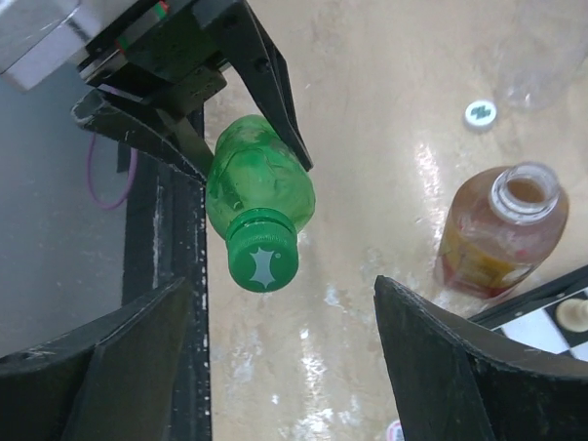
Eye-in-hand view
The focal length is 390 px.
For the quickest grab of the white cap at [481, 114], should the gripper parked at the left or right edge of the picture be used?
Right.
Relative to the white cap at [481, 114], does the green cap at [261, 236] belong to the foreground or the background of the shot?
The foreground.
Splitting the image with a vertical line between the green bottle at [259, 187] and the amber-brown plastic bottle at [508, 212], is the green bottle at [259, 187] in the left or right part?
Left.
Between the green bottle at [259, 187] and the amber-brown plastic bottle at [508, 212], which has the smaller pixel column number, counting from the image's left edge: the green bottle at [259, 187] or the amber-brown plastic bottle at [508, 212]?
The green bottle.
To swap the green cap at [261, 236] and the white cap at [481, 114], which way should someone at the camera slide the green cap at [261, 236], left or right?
Right.
